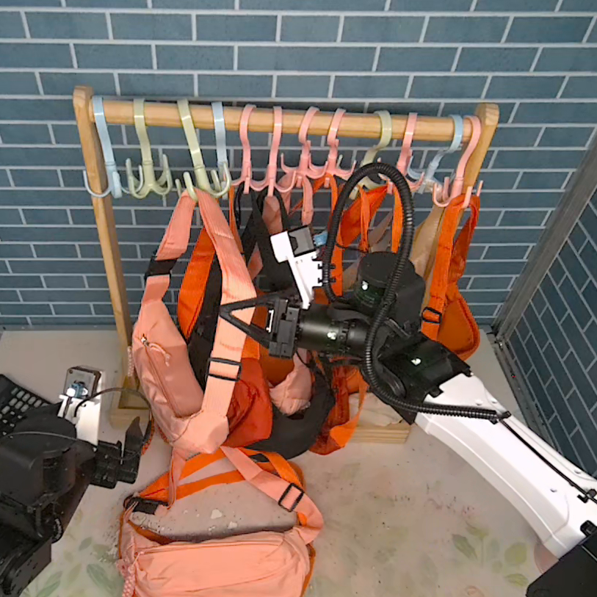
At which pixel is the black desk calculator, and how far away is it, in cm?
(4, 407), 106.2 cm
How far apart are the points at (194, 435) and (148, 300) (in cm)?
24.6
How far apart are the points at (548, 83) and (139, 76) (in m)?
0.65
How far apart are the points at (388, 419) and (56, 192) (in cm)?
73.3
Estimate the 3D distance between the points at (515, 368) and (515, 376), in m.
0.02
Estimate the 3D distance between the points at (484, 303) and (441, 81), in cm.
52.8
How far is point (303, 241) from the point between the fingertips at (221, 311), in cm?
13.3
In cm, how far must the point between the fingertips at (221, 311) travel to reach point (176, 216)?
16.3
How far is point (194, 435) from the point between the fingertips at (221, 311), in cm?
18.6
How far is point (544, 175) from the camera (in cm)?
98.9
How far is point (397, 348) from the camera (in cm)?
58.8
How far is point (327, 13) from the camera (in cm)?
78.3
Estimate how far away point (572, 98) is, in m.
0.88
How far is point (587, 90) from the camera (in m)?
0.87
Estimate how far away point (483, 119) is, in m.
0.67
